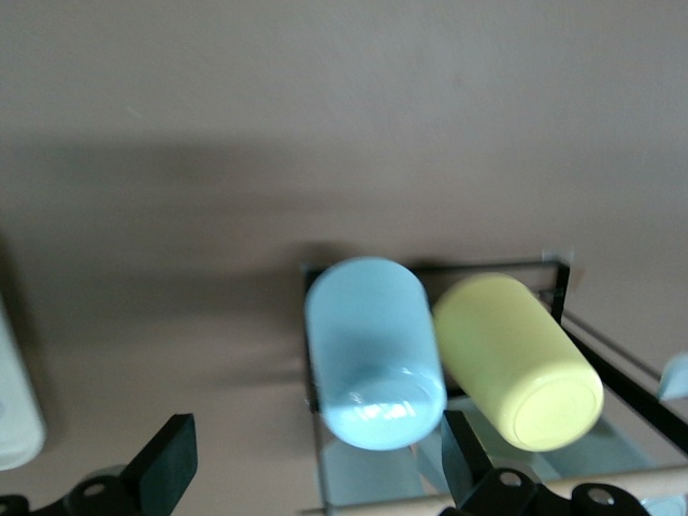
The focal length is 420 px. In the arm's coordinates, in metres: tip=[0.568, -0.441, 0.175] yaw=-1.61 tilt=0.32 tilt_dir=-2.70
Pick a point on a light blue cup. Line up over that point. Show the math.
Light blue cup: at (370, 349)
Going straight down, the gripper lands at: (307, 316)
Offset right in the image ≈ 0.028 m
Offset up in the image ≈ 0.005 m, ignoring height (the point only appears below the landing spot because of the viewpoint)
Image right, in the arm's axes = (cos(yaw), sin(yaw)) = (cos(-1.61), sin(-1.61)) = (-0.039, -0.999)
Image up, in the arm's axes = (-sin(yaw), cos(yaw)) = (0.999, -0.039)
Move = offset right × image right + offset up × image up = 0.028 × (-0.039, -0.999) + 0.005 × (0.999, -0.039) = (0.004, -0.028) m
Target = tip + move = (0.568, -0.441) + (0.004, -0.028) = (0.572, -0.469) m
Length of the move = √(0.004² + (-0.028)²) = 0.028 m
Already lined up (within 0.02 m)? 0.028 ≥ 0.02, so no
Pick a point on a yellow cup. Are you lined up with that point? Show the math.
Yellow cup: at (515, 361)
Going straight down, the gripper lands at: (307, 316)
Offset right in the image ≈ 0.103 m
Offset up in the image ≈ -0.009 m
Image right, in the arm's axes = (cos(yaw), sin(yaw)) = (cos(-1.61), sin(-1.61)) = (-0.039, -0.999)
Image up, in the arm's axes = (-sin(yaw), cos(yaw)) = (0.999, -0.039)
Move = offset right × image right + offset up × image up = 0.103 × (-0.039, -0.999) + (-0.009) × (0.999, -0.039) = (-0.013, -0.103) m
Target = tip + move = (0.568, -0.441) + (-0.013, -0.103) = (0.555, -0.544) m
Length of the move = √((-0.013)² + (-0.103)²) = 0.104 m
Lined up (within 0.02 m)? 0.104 ≥ 0.02, so no
